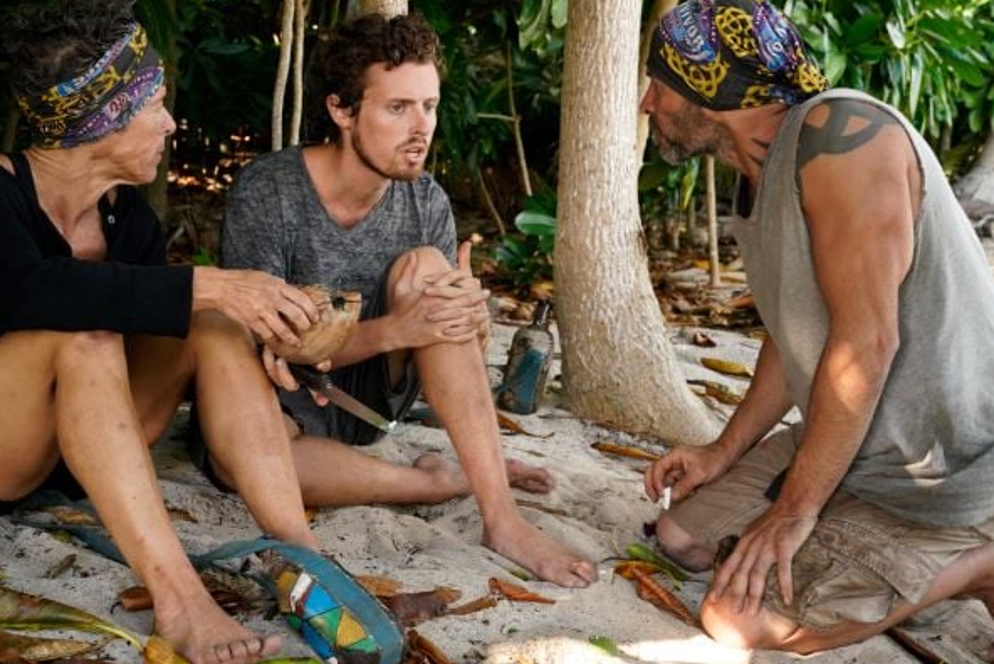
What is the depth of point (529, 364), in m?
3.656
